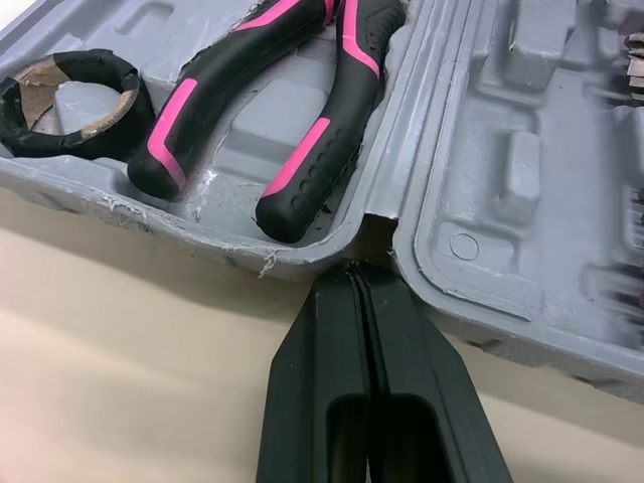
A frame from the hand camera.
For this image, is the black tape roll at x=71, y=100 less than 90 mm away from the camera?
no
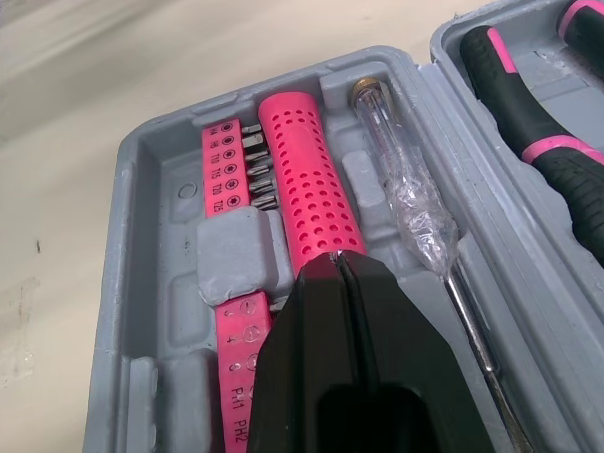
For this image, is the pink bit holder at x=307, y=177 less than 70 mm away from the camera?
no
